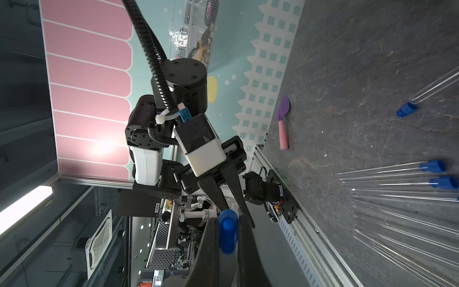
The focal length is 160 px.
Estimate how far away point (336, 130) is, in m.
0.383
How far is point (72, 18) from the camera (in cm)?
57.7
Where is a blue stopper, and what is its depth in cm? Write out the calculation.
Pixel: (228, 219)
Edges: (228, 209), (228, 254)
Apparent span = 254 - 209 = 45 px
Real span ≈ 2.4 cm
Depth = focal length × real span / apparent span = 160 × 2.4 / 45 = 8.5 cm
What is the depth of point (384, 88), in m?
0.295
